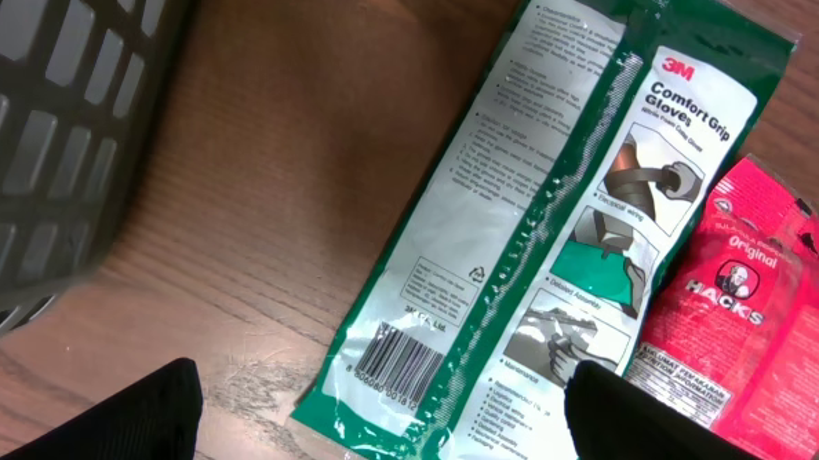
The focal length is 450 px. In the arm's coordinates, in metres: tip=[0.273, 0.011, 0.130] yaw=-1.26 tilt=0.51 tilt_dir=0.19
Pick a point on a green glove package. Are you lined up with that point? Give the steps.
Green glove package: pixel (633, 73)
Where the gripper would land: (360, 306)
Error right in the picture: about 0.137 m
Error up in the picture: about 0.120 m
Picture right, in the arm's axes = (cos(yaw), sin(yaw)) = (cos(-1.26), sin(-1.26)) = (0.306, -0.952)
Picture up, in the arm's axes = (-sin(yaw), cos(yaw)) = (0.952, 0.306)
Move = error right * picture right + error up * picture up = 0.137 * (0.306, -0.952) + 0.120 * (0.952, 0.306) = (0.156, -0.094) m
Target = tip + move = (0.273, 0.011) + (0.156, -0.094) = (0.429, -0.083) m
Distance to move = sqrt(0.156^2 + (-0.094)^2) = 0.182 m
Lined up (within 0.02 m)? 0.182 >= 0.02, so no
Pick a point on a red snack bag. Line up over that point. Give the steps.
Red snack bag: pixel (725, 364)
Where the gripper would land: (360, 306)
Error right in the picture: about 0.173 m
Error up in the picture: about -0.024 m
Picture right, in the arm's axes = (cos(yaw), sin(yaw)) = (cos(-1.26), sin(-1.26)) = (0.306, -0.952)
Picture up, in the arm's axes = (-sin(yaw), cos(yaw)) = (0.952, 0.306)
Move = error right * picture right + error up * picture up = 0.173 * (0.306, -0.952) + (-0.024) * (0.952, 0.306) = (0.030, -0.172) m
Target = tip + move = (0.273, 0.011) + (0.030, -0.172) = (0.303, -0.161) m
Distance to move = sqrt(0.030^2 + (-0.172)^2) = 0.175 m
Lined up before the move (within 0.02 m)? 0.175 >= 0.02, so no
